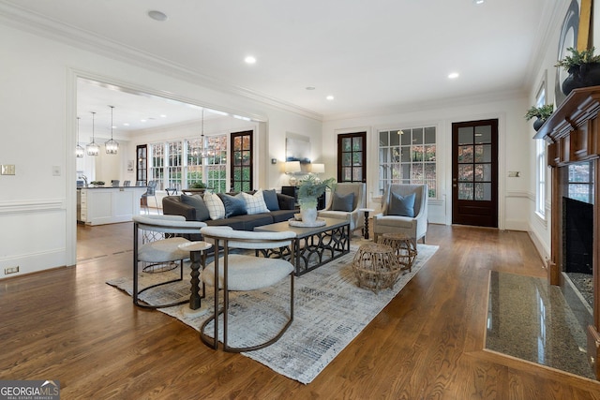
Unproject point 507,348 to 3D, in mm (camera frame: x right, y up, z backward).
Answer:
(1263, -901, -1832)

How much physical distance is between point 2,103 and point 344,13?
3.59m

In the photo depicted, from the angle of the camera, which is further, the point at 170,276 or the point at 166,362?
the point at 170,276

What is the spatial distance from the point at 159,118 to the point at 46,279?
6374 millimetres

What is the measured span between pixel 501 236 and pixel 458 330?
4.17 metres

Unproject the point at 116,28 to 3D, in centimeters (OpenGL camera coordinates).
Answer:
(-211, 197, -346)

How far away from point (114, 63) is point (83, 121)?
6.10 metres

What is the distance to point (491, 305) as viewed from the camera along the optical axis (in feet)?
8.05

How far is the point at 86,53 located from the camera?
366 cm

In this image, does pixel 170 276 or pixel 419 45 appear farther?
pixel 419 45

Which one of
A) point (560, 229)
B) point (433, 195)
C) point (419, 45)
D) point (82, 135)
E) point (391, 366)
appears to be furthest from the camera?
point (82, 135)

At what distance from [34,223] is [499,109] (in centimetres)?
775

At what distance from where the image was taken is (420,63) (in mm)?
4539

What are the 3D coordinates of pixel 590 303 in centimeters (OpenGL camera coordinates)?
(203, -72, -211)

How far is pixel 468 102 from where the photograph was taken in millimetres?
6375

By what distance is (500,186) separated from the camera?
612 centimetres

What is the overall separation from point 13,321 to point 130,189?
217 inches

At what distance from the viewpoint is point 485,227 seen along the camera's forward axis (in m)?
6.32

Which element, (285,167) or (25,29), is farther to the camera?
(285,167)

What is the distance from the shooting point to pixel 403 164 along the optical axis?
7.23m

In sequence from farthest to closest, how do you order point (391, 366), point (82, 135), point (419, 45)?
1. point (82, 135)
2. point (419, 45)
3. point (391, 366)

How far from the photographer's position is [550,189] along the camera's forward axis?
321 centimetres

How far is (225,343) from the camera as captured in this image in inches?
70.2
